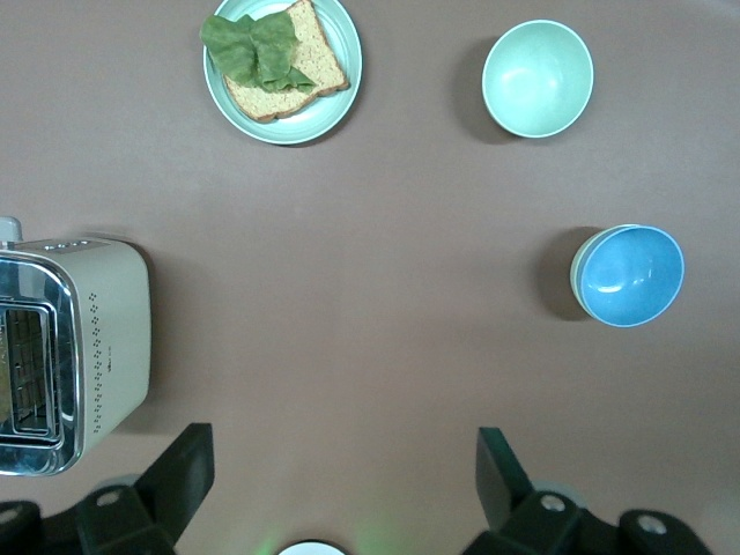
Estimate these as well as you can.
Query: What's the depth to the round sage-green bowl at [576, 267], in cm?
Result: 58.9 cm.
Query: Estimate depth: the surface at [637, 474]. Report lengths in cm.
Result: 68.9 cm.
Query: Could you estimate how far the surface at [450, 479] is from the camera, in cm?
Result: 69.0 cm.
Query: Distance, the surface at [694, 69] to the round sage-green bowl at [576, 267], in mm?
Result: 303 mm.
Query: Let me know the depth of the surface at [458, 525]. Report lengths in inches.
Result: 27.8 in.
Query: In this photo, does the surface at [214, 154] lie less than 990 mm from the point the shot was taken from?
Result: Yes.
